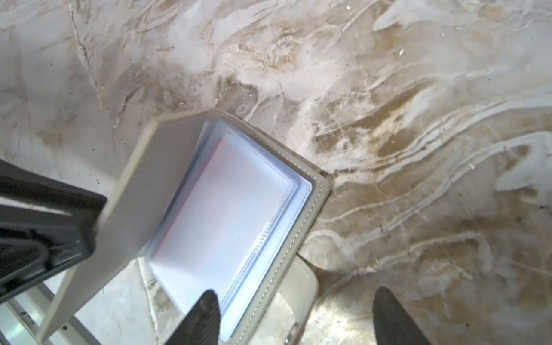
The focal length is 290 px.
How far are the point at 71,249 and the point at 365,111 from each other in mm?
139

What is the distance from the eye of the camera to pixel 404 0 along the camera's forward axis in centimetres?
14.0

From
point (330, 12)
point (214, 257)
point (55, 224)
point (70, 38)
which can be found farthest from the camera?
point (70, 38)

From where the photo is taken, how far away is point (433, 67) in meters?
0.133

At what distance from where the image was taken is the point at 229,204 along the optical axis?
18.1cm

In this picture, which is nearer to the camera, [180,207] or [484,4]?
[484,4]

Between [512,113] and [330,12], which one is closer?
[512,113]

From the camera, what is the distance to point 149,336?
20.4 cm

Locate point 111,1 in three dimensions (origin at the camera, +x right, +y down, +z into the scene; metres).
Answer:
(-0.142, -0.140, 0.249)

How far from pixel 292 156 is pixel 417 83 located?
0.075 m

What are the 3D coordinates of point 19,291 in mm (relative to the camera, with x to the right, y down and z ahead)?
(-94, 40, 120)

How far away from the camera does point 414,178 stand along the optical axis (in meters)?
0.135

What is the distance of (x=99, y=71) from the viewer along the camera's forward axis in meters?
0.248

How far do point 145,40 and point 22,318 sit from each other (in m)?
0.238

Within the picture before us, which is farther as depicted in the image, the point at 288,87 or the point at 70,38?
the point at 70,38

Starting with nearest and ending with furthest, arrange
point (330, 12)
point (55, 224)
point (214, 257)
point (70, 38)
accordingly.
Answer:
point (55, 224), point (330, 12), point (214, 257), point (70, 38)

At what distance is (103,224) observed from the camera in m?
0.133

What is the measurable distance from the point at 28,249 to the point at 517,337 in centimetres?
19.3

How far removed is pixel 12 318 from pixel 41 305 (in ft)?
0.132

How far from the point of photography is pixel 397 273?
0.137 m

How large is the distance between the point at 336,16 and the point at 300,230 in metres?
0.115

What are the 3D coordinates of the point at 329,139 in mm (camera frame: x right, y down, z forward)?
(30, -17, 155)

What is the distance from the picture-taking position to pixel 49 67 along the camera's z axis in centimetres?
28.2
